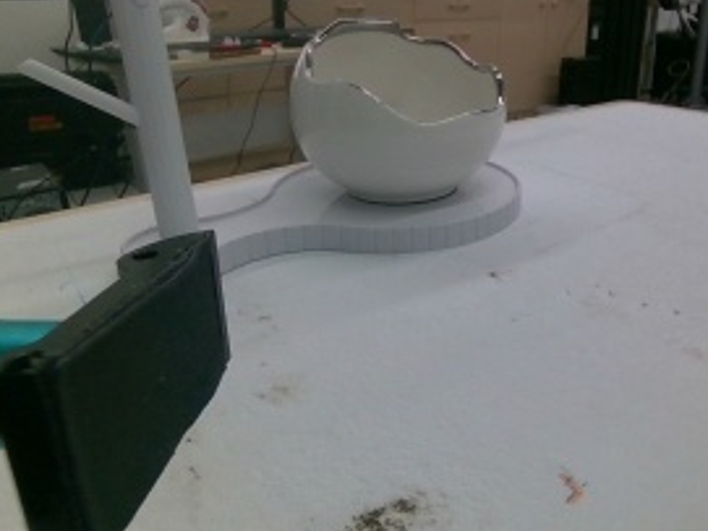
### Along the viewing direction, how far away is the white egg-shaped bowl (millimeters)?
About 310 mm.

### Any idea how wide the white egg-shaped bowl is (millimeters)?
About 122 mm.

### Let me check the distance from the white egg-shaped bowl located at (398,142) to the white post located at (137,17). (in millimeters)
About 136 mm.

